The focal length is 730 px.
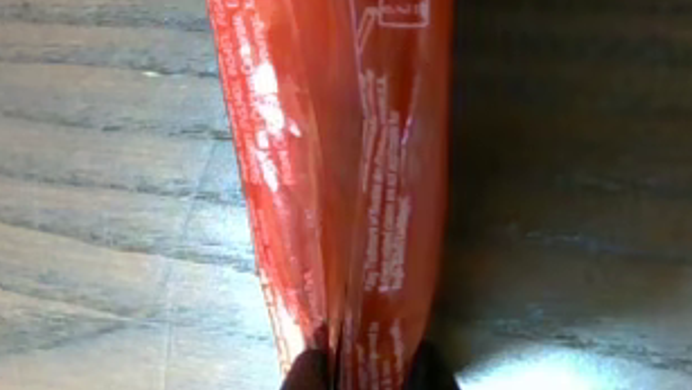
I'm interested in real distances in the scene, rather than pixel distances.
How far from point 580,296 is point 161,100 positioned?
0.059 m

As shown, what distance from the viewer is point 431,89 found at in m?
0.078

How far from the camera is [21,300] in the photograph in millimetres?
118

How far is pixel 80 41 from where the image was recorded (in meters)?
0.095

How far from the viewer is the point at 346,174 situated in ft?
0.268

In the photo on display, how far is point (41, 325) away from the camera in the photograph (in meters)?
0.119

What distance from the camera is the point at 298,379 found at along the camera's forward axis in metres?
0.084

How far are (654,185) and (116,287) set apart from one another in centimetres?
7.7

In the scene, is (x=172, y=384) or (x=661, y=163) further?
(x=172, y=384)

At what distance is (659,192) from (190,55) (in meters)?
0.059

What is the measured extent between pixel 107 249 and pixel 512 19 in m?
0.067

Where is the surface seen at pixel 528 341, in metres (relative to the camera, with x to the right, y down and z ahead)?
(0.024, 0.019, 0.096)

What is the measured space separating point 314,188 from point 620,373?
0.046 m

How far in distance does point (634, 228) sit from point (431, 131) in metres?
0.027

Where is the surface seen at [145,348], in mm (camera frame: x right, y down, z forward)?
(-31, 23, 115)

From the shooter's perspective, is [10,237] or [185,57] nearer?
[185,57]

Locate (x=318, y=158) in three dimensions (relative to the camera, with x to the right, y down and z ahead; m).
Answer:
(-0.003, -0.004, 0.083)

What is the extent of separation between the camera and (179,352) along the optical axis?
0.373ft

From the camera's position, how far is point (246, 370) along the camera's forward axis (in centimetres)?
11.1

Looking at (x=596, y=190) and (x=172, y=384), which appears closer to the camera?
(x=596, y=190)

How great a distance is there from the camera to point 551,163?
8.5 centimetres
